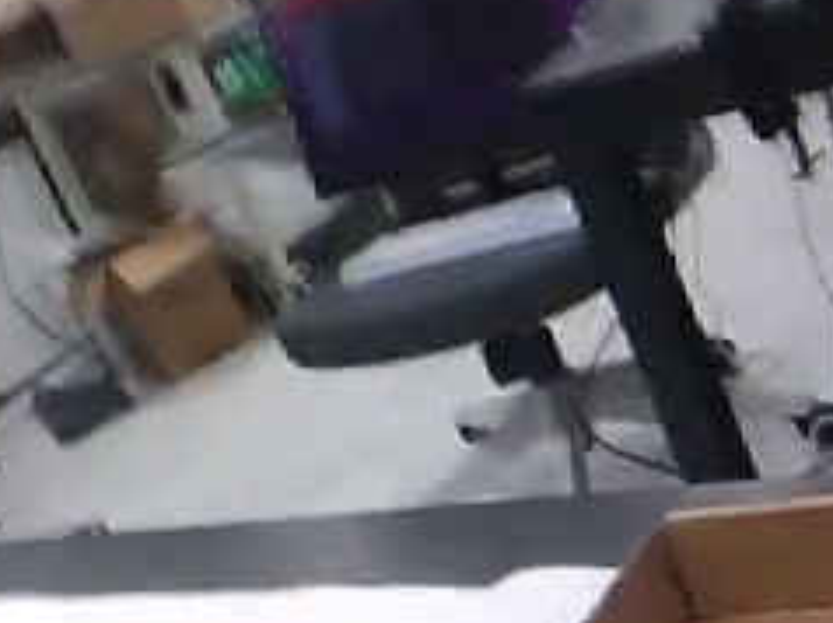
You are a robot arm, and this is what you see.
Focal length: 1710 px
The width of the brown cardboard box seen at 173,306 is 0.27 metres.
